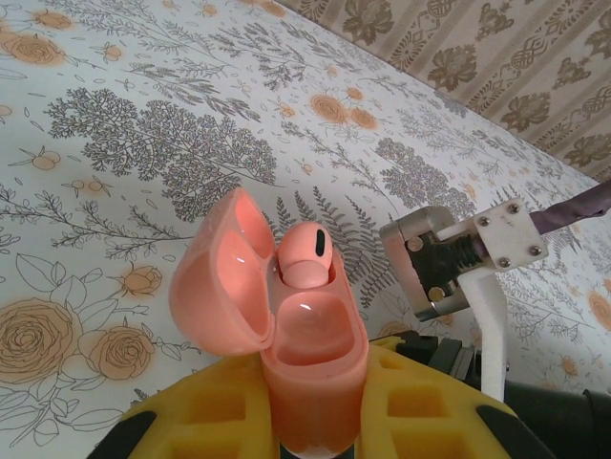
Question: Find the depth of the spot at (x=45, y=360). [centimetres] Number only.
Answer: 17.0

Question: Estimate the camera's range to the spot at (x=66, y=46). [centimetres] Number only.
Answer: 27.0

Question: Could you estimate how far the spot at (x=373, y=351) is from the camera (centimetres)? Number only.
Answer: 8.2

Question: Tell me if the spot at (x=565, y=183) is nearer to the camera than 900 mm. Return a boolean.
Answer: true

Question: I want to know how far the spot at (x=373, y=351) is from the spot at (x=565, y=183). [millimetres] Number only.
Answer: 593

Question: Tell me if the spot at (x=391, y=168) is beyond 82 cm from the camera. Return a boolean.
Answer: false

